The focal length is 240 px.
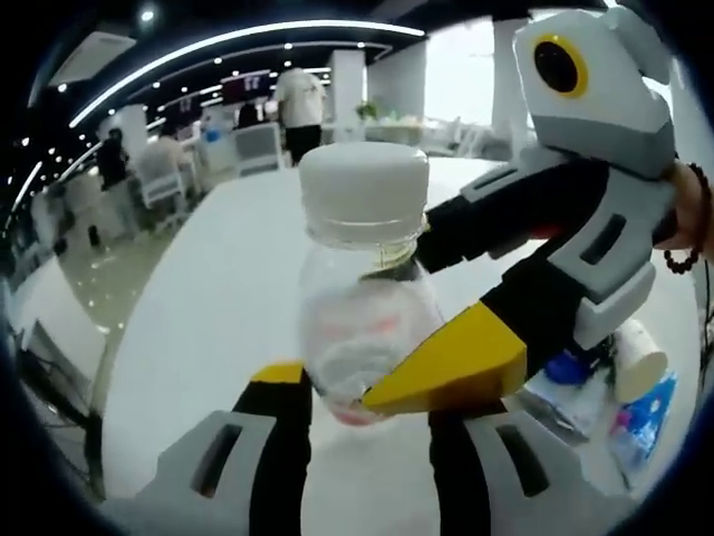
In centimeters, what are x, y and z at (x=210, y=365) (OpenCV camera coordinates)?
(-14.9, 9.8, 17.5)

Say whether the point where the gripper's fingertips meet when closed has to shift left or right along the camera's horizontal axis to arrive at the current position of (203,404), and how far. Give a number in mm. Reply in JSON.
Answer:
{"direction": "left", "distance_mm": 139}

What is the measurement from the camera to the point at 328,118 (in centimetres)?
444.0

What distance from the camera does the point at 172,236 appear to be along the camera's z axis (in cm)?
185.6

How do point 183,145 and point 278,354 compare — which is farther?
point 183,145

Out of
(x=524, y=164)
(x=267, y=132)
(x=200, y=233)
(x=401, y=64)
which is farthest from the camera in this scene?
(x=401, y=64)

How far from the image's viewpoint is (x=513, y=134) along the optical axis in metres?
1.05

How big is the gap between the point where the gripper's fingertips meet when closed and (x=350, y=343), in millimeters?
58

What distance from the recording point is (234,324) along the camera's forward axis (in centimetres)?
21.9

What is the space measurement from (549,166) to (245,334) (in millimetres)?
271

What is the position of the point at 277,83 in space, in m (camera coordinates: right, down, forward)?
(-0.877, -1.772, 1.720)

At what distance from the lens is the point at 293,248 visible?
0.34m

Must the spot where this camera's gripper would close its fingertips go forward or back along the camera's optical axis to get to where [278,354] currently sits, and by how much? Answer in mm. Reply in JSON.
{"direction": "forward", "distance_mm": 70}

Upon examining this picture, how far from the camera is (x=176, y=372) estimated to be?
16.0 cm

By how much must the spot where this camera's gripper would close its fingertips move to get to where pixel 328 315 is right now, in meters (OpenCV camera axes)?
(-0.009, -0.034, -0.052)

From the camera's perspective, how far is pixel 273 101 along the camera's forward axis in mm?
1863

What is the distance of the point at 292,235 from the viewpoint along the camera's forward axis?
0.37 meters

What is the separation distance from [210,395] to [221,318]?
9.4cm

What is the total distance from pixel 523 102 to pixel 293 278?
3.07m

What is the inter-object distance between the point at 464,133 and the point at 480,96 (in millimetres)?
1269

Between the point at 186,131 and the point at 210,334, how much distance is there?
3.18 metres

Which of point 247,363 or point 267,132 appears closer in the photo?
point 247,363

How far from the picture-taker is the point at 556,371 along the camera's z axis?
0.15m

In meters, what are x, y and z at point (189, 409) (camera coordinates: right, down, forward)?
(-0.156, 0.129, 0.134)

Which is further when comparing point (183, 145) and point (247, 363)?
point (183, 145)

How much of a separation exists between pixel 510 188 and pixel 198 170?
131.25 inches

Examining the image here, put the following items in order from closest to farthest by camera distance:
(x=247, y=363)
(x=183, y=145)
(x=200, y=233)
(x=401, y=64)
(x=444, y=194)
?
1. (x=247, y=363)
2. (x=200, y=233)
3. (x=444, y=194)
4. (x=183, y=145)
5. (x=401, y=64)
